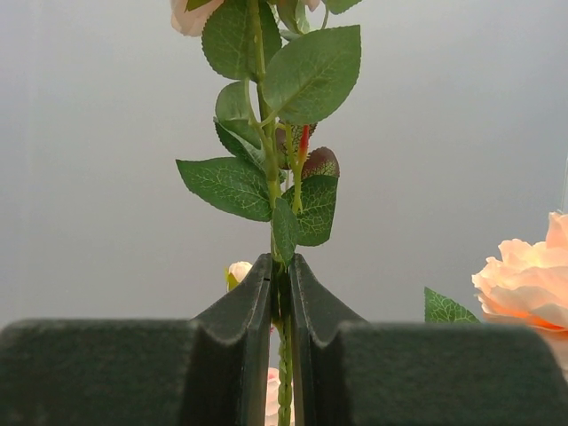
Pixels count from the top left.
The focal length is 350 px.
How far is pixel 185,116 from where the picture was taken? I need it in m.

0.539 m

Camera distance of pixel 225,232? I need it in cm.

54.4 cm

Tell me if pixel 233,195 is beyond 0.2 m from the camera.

no

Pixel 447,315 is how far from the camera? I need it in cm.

15.7 cm

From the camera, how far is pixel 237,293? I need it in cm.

9.9 cm

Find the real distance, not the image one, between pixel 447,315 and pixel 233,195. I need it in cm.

11.0 cm

